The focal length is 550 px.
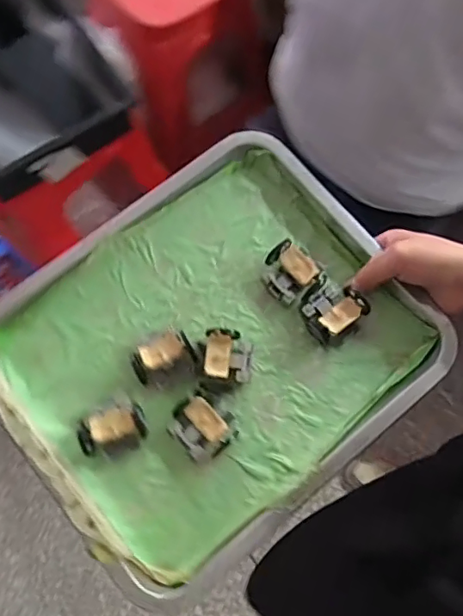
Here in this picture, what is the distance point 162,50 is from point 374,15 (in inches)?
23.04

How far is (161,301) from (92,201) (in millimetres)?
1221

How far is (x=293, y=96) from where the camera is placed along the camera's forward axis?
2.822ft

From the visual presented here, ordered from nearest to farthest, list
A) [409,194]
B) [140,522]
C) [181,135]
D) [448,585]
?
[448,585] → [140,522] → [409,194] → [181,135]

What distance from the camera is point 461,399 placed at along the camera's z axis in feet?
4.510

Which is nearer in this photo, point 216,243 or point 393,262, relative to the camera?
point 393,262

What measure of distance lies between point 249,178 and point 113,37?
877 millimetres

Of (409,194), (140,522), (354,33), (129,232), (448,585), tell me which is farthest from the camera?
(409,194)

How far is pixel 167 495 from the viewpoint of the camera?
404 millimetres

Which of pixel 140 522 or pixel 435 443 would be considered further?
pixel 435 443

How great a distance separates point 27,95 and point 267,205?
78.9 cm

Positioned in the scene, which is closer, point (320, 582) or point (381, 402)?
point (381, 402)

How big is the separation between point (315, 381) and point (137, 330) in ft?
0.489

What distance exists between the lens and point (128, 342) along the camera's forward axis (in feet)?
1.445

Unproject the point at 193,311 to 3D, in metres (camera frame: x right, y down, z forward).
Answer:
(-0.031, 0.003, 0.448)

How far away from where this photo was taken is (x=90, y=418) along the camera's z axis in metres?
0.400

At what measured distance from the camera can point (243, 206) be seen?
478 mm

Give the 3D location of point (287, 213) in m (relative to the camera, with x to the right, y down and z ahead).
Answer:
(0.048, -0.081, 0.471)

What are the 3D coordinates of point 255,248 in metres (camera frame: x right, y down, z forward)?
(0.020, -0.050, 0.464)

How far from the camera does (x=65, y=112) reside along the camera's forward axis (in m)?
1.067

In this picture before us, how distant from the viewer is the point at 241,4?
1365mm

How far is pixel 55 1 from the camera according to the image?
110.9 centimetres

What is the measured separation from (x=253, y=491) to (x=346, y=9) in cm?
67.9
